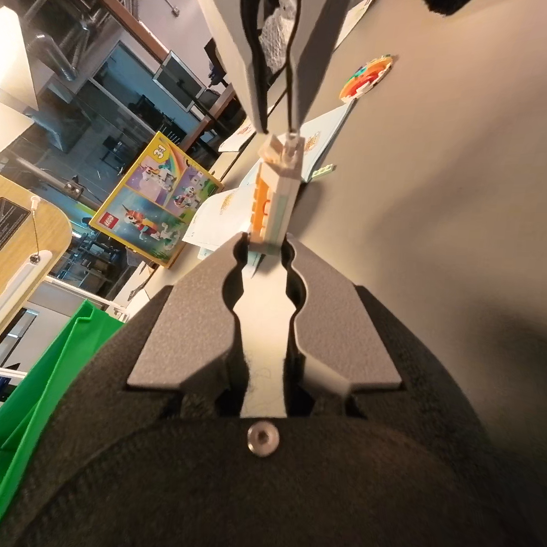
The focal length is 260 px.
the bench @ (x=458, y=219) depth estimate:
145 millimetres
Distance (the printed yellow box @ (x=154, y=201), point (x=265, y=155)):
391 millimetres
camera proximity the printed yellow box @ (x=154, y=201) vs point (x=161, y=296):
Point (x=161, y=296)
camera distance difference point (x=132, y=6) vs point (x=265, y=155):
4257 millimetres
